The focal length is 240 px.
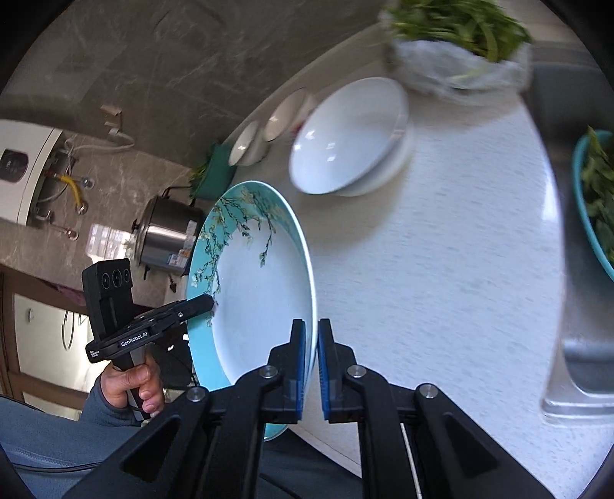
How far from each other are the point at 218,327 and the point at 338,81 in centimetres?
46.4

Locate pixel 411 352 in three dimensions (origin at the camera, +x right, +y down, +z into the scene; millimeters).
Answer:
(88, 73, 176)

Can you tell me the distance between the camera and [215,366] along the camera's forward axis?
0.213m

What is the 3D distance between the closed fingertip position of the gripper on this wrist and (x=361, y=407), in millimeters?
67

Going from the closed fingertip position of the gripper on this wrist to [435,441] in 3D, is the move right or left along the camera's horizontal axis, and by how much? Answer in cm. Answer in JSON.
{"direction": "right", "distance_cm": 3.4}

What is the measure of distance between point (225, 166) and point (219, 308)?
0.525 meters

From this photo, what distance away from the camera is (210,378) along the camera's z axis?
20.4cm

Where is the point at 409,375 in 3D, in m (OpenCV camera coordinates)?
(0.087, 0.092, 0.170)

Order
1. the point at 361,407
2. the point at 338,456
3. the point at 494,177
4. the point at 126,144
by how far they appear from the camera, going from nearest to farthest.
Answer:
the point at 361,407 → the point at 494,177 → the point at 338,456 → the point at 126,144

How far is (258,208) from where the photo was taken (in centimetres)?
19.0

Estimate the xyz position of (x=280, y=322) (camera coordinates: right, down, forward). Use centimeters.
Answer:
(-2.0, 4.1, 16.5)

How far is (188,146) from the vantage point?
682 mm

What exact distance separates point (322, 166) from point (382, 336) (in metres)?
0.221

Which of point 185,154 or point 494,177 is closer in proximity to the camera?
point 494,177

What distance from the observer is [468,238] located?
157 mm

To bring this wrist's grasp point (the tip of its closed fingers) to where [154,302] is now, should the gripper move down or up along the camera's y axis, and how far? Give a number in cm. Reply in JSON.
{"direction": "down", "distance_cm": 10.7}

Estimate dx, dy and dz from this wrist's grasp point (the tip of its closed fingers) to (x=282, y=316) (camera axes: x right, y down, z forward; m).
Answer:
(-0.019, 0.000, 0.035)

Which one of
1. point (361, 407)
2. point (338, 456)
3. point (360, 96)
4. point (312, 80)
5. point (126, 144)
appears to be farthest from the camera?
point (126, 144)

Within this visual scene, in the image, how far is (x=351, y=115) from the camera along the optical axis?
0.254 m

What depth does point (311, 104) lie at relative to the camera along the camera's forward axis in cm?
30.6

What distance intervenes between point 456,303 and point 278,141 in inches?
13.28

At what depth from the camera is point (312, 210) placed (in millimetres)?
322

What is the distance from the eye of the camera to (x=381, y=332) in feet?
0.668

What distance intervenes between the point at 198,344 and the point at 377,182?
0.245m

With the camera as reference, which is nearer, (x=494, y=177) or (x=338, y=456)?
(x=494, y=177)

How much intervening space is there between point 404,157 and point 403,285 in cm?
12.3
